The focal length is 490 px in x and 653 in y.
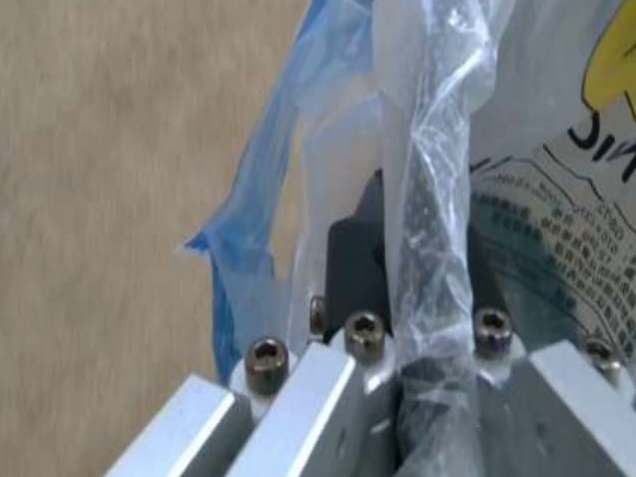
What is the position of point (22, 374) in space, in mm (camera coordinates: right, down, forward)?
(-238, 82, 409)

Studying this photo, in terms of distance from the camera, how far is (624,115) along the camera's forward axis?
0.725 ft

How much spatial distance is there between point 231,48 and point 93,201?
7.15 inches

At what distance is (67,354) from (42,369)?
0.77 inches

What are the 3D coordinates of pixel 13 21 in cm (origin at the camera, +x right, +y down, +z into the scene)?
(-28.3, -15.3, 46.2)

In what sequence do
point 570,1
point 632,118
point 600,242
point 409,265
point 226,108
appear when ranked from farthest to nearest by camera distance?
point 226,108
point 600,242
point 632,118
point 570,1
point 409,265

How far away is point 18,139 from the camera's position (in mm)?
443

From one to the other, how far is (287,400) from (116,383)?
1.269ft

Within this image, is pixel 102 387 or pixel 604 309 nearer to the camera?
pixel 604 309

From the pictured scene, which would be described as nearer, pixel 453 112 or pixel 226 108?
pixel 453 112

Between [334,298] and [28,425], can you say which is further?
[28,425]

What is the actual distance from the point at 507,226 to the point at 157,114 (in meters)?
0.349

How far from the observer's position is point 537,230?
0.272 metres

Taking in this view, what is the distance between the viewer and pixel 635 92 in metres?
0.214

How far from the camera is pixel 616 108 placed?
220 millimetres

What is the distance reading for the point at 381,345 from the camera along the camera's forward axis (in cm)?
10.2

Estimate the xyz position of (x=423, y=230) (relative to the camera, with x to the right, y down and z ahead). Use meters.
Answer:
(0.024, -0.001, 0.109)

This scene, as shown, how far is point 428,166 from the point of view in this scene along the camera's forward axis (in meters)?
0.110

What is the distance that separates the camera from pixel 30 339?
16.36 inches

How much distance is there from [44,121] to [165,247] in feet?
0.454

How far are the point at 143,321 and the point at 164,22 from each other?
0.230 meters

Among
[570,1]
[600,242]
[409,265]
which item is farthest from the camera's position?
[600,242]

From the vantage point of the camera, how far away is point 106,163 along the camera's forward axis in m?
0.460
